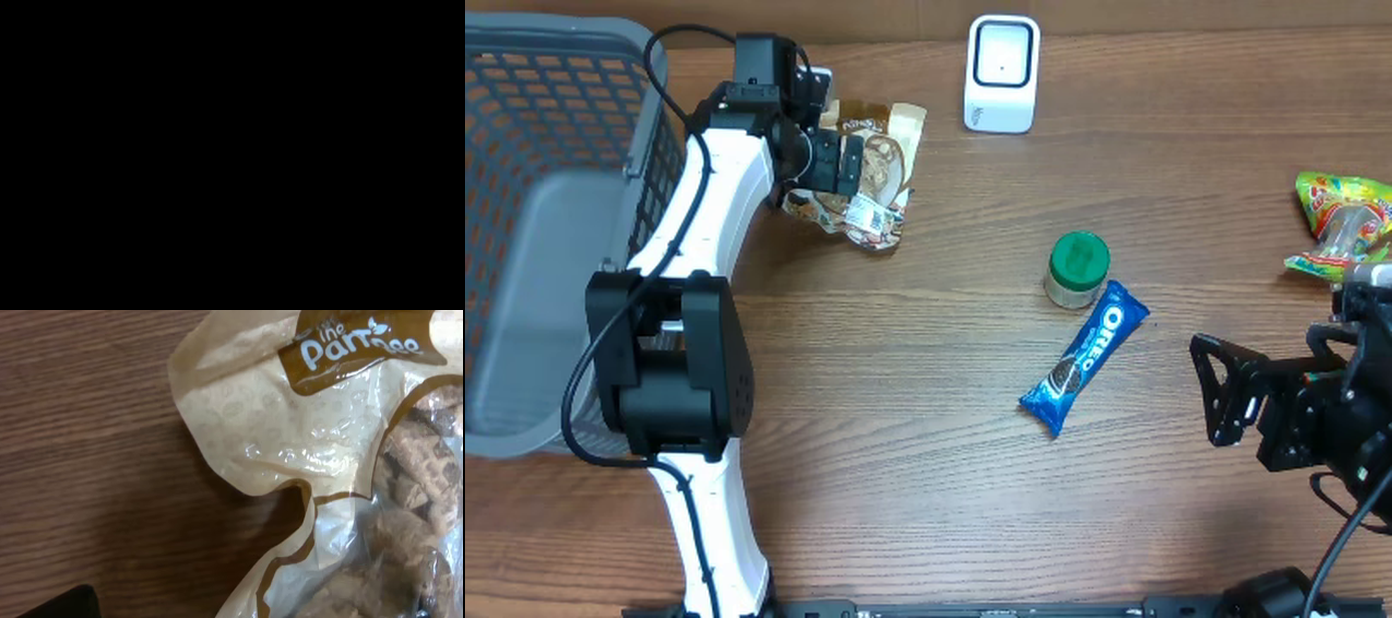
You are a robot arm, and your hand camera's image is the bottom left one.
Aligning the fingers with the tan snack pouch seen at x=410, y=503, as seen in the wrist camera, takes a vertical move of 4 millimetres up.
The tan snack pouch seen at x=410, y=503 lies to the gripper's right.
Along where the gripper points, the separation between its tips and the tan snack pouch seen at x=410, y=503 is 49 millimetres.
